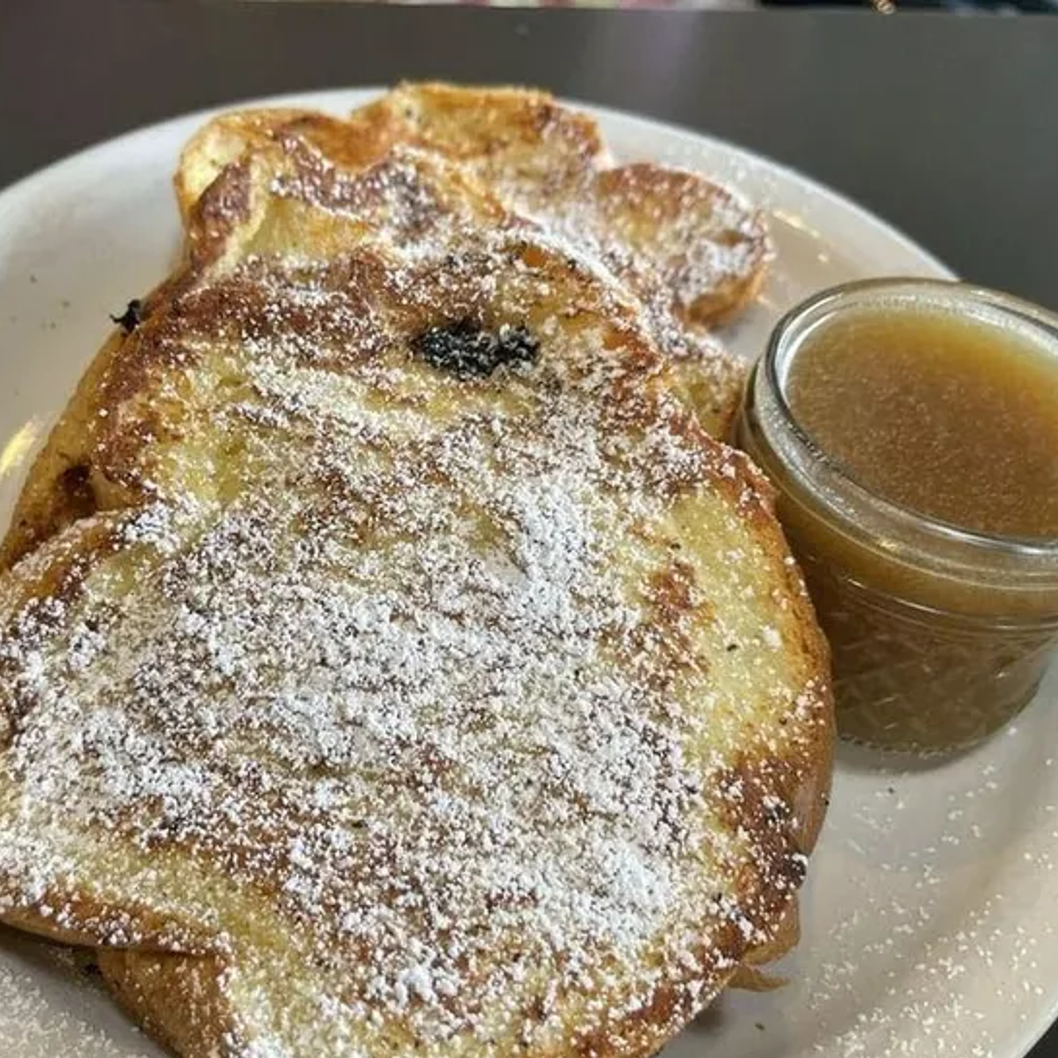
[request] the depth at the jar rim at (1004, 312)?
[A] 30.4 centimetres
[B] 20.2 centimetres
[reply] [A]
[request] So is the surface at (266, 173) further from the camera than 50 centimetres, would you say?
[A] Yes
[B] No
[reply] [B]
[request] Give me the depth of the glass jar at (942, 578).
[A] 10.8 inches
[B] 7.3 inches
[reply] [A]
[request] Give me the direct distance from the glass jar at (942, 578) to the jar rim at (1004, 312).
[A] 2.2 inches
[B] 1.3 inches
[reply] [A]
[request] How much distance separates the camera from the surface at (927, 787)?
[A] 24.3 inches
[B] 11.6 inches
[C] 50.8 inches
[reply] [B]
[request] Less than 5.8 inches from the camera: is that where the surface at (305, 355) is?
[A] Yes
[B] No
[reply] [B]
